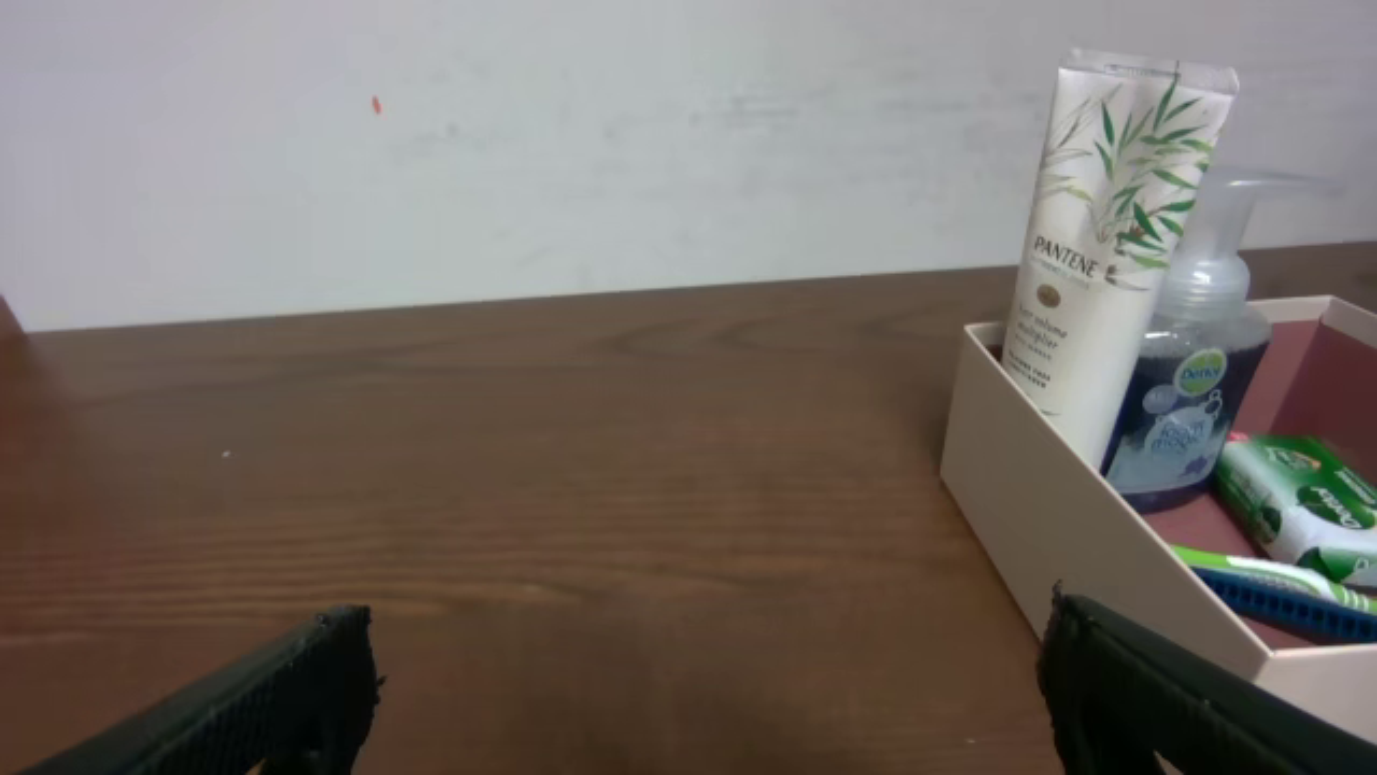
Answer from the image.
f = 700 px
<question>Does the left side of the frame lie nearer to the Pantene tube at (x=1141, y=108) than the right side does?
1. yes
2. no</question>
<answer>2</answer>
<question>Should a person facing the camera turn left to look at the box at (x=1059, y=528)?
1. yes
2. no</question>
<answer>1</answer>
